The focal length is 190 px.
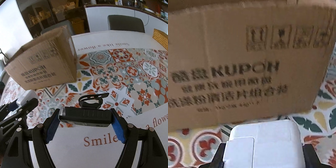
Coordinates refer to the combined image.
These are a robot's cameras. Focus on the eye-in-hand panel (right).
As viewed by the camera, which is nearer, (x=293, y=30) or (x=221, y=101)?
(x=293, y=30)

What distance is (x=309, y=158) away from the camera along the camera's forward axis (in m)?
0.089

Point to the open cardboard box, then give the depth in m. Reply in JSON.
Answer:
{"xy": [219, 64], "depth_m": 0.167}

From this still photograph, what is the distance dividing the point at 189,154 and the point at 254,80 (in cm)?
11.7

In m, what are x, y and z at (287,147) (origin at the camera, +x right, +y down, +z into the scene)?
(0.018, 0.032, 0.090)

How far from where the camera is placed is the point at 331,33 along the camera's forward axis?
16.4cm

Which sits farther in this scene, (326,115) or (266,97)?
(326,115)

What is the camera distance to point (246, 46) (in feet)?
0.520

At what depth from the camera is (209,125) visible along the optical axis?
8.95 inches

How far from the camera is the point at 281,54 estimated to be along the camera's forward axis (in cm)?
17.2

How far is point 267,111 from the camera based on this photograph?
0.231 meters

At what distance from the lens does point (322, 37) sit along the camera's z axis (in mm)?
166

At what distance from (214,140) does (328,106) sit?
0.561 feet

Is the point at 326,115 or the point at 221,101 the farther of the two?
the point at 326,115

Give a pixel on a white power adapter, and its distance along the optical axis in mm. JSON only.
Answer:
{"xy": [266, 162], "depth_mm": 86}

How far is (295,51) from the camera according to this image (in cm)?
17.2

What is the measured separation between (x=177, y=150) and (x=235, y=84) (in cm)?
11.3

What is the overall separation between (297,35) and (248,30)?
44 mm

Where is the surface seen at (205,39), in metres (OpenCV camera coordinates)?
(-0.037, -0.036, 0.146)
